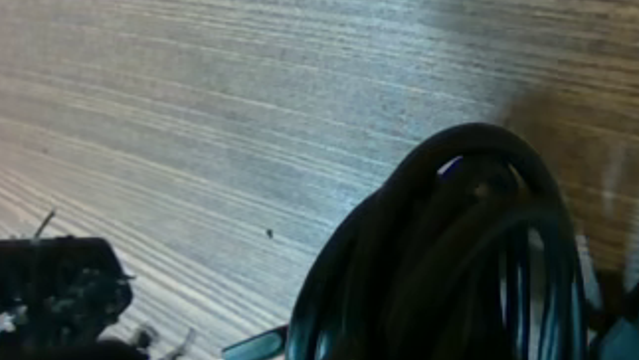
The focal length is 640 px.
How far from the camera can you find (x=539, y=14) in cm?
13.4

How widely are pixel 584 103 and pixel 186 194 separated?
0.16 meters

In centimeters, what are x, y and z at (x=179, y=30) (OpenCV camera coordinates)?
(-4.5, -5.0, 22.0)

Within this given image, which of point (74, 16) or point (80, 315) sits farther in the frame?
point (74, 16)

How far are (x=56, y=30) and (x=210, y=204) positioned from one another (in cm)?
9.8

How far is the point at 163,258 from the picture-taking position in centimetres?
27.9

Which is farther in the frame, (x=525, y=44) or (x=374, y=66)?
(x=374, y=66)

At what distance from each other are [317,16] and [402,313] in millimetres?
108

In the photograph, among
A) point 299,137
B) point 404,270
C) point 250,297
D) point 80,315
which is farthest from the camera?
point 250,297

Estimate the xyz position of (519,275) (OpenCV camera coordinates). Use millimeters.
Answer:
(35, 17, 111)

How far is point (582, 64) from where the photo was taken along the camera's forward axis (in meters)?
0.13

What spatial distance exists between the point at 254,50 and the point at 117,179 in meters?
0.11

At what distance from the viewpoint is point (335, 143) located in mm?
189

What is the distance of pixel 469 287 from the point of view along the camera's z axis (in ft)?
0.31

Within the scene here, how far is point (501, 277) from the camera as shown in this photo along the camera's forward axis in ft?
0.35

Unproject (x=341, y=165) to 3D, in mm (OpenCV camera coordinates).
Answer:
(7, -5, 191)

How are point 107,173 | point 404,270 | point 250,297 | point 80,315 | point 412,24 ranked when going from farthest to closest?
point 107,173
point 250,297
point 412,24
point 80,315
point 404,270

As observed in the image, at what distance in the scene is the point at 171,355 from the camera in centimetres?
30.5

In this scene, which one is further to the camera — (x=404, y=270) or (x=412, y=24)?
(x=412, y=24)

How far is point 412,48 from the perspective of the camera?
160 millimetres

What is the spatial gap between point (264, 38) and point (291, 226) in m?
0.06

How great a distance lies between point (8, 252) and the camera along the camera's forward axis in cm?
12.2

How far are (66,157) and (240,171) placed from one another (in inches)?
4.56
